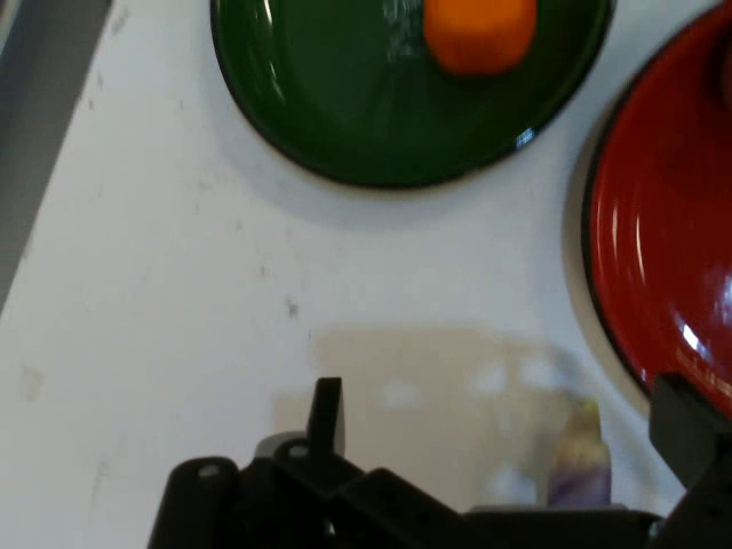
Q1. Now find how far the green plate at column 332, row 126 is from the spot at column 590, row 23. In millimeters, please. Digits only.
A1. 149

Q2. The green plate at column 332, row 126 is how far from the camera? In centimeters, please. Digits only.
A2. 40.7

